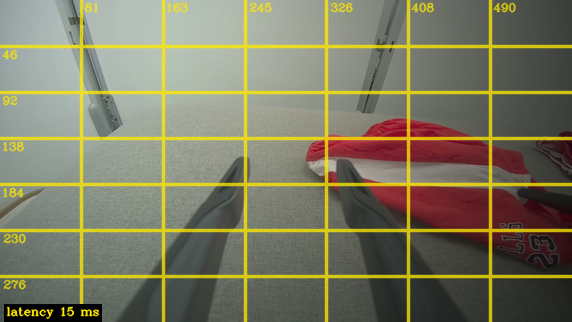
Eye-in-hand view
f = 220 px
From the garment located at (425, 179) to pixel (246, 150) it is 0.237m.
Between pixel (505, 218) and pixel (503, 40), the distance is 0.840m.
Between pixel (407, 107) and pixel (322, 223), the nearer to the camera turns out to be pixel (322, 223).
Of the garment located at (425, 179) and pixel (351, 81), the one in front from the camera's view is the garment located at (425, 179).
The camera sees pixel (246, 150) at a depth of 0.326m.
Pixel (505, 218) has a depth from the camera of 0.219m.
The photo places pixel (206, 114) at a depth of 0.433m.
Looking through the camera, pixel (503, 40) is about 0.703m away.
